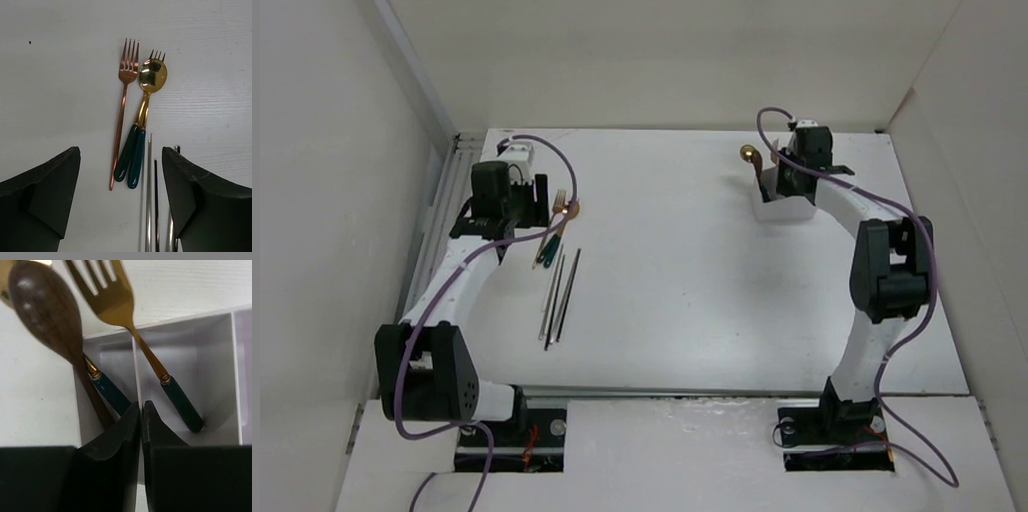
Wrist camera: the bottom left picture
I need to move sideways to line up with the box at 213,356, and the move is 6 cm right.
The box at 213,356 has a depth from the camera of 18 cm.
